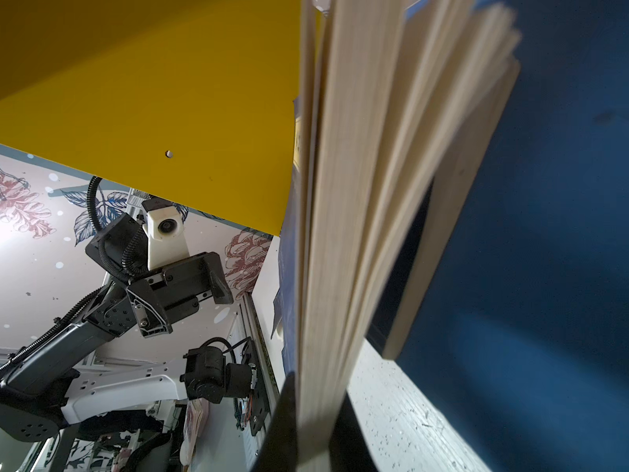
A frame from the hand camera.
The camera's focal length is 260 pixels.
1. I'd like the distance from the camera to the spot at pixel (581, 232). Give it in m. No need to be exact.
0.08 m
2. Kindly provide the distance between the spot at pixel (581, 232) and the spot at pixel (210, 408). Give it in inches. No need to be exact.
39 in
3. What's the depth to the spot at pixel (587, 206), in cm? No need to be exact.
8 cm
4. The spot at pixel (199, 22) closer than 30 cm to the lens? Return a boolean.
True
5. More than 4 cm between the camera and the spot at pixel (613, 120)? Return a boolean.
True
